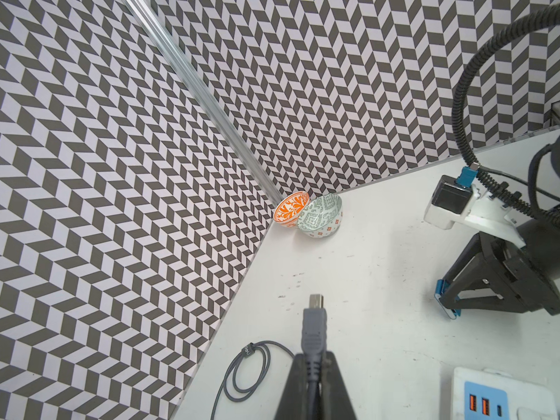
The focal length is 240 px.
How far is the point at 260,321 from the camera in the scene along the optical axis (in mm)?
475

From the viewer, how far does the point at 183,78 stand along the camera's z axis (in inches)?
25.59

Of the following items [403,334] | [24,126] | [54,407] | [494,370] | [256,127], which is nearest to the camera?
[494,370]

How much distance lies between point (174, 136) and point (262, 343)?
47.7cm

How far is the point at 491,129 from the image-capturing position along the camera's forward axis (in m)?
0.49

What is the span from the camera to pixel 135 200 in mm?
501

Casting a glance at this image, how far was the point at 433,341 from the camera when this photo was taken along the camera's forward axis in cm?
27.3

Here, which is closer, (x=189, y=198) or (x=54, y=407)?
(x=54, y=407)

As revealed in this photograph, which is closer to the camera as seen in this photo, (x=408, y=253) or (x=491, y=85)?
(x=408, y=253)

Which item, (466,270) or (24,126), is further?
(24,126)

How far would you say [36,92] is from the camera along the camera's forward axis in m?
0.43

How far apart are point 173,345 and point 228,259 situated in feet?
0.70

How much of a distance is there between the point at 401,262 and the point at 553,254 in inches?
8.13

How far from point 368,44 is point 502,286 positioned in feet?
1.59

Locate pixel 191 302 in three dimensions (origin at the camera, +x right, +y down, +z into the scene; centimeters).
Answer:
(-19.3, 19.5, 53.3)

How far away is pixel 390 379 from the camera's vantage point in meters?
0.27

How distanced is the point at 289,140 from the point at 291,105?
89 mm

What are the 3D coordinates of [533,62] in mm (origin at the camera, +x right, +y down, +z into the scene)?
(474, -260, 412)

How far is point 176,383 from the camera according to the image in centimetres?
47.2

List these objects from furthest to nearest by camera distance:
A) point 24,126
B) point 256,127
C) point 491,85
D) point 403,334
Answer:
point 256,127 → point 491,85 → point 24,126 → point 403,334

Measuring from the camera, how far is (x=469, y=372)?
0.21 meters

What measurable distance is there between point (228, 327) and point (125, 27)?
25.43 inches

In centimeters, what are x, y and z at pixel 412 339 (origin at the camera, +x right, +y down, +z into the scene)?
(17.8, 16.2, 28.9)
